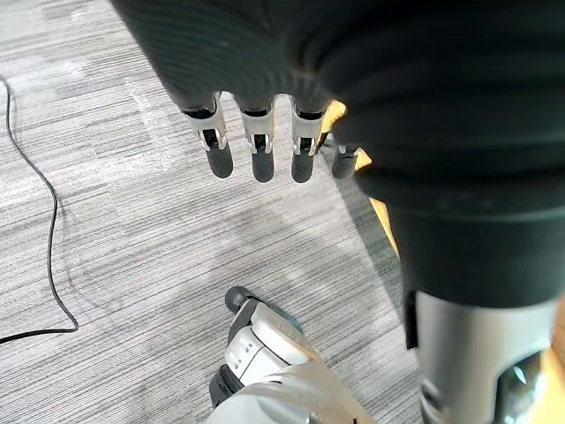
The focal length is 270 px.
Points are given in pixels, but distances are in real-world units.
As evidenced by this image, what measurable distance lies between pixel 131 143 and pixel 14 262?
12.82 inches

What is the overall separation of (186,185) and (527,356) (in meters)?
0.631

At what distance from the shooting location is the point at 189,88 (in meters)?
0.087

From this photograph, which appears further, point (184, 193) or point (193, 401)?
point (184, 193)

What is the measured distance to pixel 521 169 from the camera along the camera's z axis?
0.135ft

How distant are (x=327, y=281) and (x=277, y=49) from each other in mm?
579

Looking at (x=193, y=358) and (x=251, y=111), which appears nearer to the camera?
(x=251, y=111)

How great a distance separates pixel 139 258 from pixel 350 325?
475mm

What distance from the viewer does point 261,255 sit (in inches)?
23.47

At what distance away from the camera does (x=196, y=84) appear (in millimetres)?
84

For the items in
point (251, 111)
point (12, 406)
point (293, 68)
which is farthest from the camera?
point (12, 406)

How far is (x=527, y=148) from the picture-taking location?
0.040 metres

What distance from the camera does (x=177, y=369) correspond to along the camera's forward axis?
514 mm

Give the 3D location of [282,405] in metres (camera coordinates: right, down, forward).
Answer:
(-0.004, 0.108, 0.154)

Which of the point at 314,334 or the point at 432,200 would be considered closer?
the point at 432,200

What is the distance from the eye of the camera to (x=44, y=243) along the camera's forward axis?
0.528 meters

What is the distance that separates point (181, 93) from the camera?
0.093 m

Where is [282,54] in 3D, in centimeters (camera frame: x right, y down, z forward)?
(-0.2, -4.0, 6.5)

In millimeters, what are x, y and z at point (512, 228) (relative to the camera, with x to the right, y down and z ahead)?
(36, 1, 43)

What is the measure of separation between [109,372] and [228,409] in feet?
1.585

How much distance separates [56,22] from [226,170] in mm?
832

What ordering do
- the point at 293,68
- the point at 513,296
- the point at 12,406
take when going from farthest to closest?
the point at 12,406, the point at 293,68, the point at 513,296

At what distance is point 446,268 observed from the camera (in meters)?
0.051
